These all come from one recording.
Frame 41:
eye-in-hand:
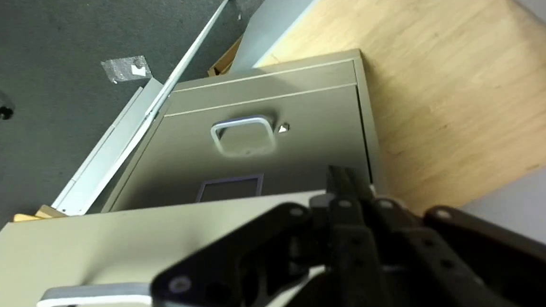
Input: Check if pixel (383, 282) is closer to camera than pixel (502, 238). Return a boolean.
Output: true
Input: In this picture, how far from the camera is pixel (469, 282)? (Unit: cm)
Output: approximately 7.9 cm
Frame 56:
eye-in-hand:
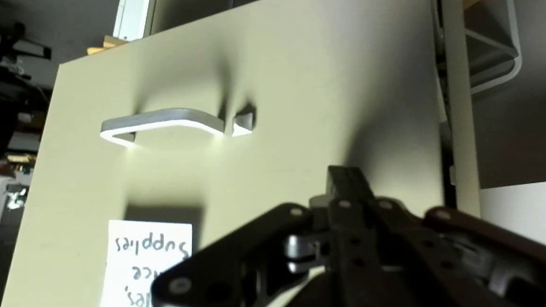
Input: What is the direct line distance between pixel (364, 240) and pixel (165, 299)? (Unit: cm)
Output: approximately 5.4 cm
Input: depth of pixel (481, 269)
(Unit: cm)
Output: approximately 10.6 cm
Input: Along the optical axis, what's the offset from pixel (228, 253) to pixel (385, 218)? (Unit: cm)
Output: approximately 2.0 cm
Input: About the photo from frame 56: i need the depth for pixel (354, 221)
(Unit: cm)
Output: approximately 11.4 cm
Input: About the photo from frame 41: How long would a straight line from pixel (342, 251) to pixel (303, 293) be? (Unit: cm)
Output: approximately 1.5 cm
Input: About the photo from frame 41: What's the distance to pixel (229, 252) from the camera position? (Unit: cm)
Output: approximately 9.8 cm
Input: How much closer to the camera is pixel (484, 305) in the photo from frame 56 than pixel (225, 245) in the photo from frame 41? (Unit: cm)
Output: 3.0 cm
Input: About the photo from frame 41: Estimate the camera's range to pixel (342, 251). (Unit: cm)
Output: approximately 9.2 cm
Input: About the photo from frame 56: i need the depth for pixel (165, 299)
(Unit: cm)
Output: approximately 8.1 cm
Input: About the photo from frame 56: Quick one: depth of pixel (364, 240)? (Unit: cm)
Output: approximately 9.8 cm
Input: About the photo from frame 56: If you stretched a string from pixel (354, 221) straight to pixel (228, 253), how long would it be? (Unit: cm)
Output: approximately 4.3 cm
